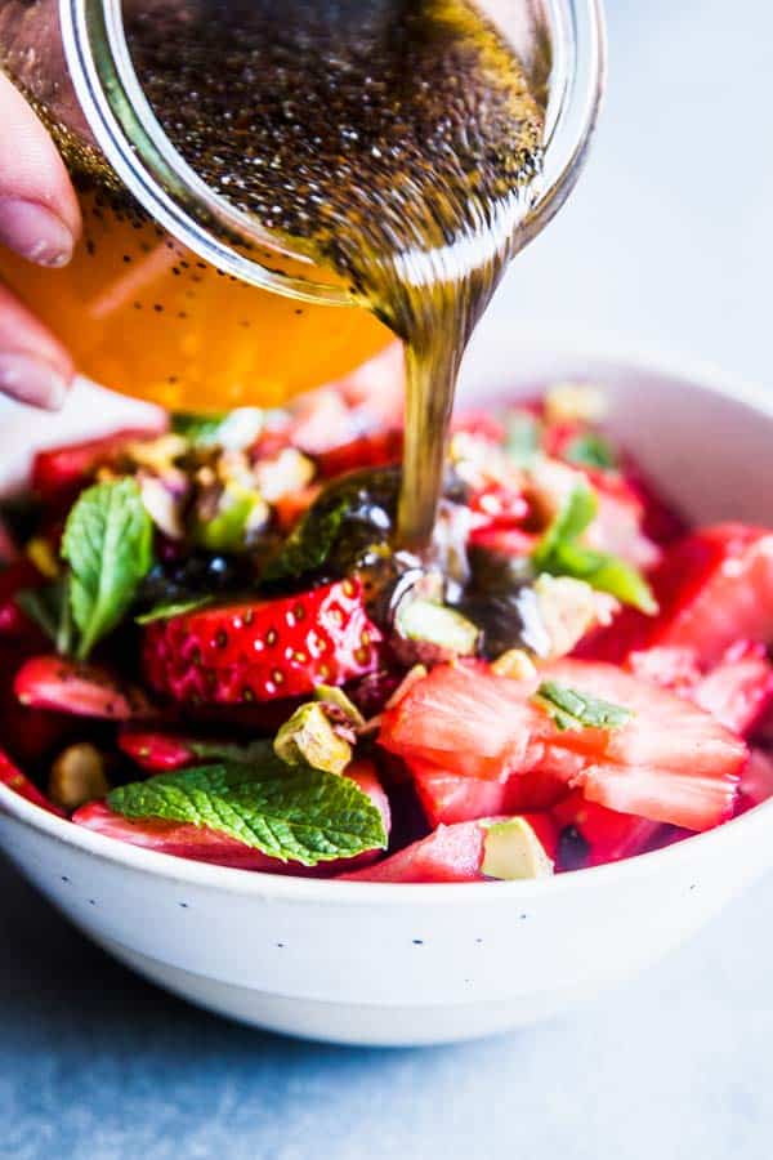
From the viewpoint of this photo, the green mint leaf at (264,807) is 26.4 cm away.
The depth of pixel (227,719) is 28.8 cm.
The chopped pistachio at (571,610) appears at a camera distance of 29.5 cm.
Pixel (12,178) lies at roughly 26.2 cm from the camera.
